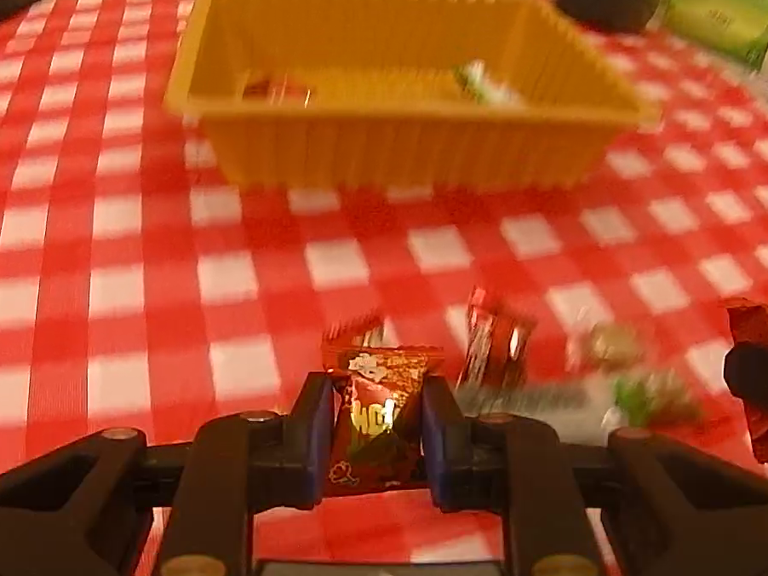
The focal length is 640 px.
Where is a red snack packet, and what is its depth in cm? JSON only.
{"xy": [498, 336], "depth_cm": 25.5}
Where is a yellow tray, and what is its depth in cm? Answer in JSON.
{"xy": [394, 128], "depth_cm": 32.7}
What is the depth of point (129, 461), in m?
0.084
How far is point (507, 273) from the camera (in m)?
0.324
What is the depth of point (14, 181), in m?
0.344
